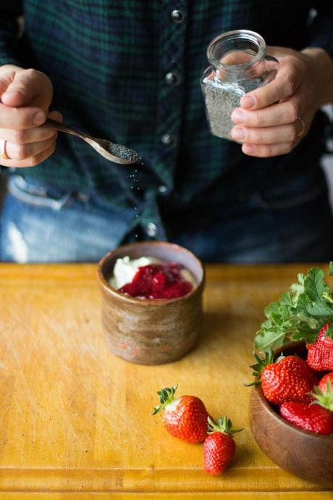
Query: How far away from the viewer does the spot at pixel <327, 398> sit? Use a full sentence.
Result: The spot at pixel <327, 398> sits 28.6 inches from the camera.
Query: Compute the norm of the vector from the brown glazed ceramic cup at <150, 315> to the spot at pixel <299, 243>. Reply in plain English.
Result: Straight-line distance, the brown glazed ceramic cup at <150, 315> to the spot at pixel <299, 243>: 11.1 inches.
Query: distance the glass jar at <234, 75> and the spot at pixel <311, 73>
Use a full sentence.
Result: From the glass jar at <234, 75> to the spot at pixel <311, 73> it is 3.8 inches.
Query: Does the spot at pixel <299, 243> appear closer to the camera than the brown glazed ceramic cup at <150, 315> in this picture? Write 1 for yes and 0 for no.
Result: 0
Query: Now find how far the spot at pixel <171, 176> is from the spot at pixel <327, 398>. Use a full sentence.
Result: In the real scene, the spot at pixel <327, 398> and the spot at pixel <171, 176> are separated by 12.3 inches, point to point.
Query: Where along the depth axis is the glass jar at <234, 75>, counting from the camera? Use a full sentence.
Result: The scene depth at the glass jar at <234, 75> is 32.0 inches.
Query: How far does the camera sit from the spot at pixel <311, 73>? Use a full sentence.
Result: The spot at pixel <311, 73> sits 34.5 inches from the camera.
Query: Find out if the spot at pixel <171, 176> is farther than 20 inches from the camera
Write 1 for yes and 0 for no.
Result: 1
